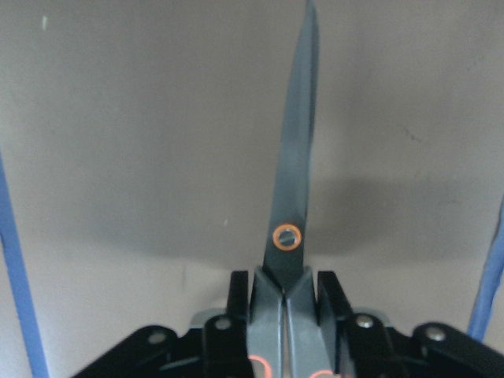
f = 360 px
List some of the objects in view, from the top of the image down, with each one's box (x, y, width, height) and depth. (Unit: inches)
blue tape strip: [0, 157, 50, 221]; 7.1 in
blue tape strip: [468, 199, 36, 142]; 7.4 in

